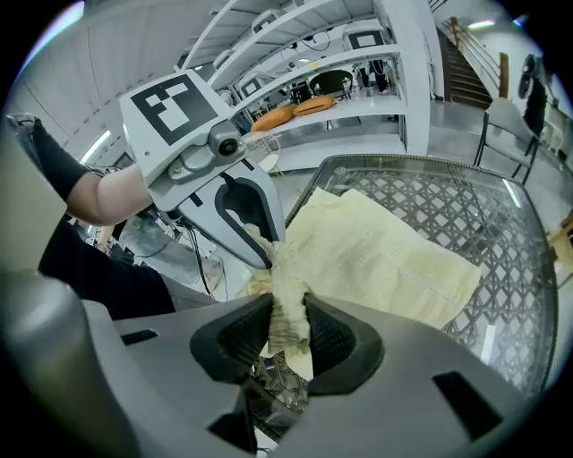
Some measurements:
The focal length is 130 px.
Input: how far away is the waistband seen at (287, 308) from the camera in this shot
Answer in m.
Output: about 0.099 m
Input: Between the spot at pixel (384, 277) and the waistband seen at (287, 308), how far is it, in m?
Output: about 0.135 m
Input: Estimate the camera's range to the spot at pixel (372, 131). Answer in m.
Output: about 1.208 m
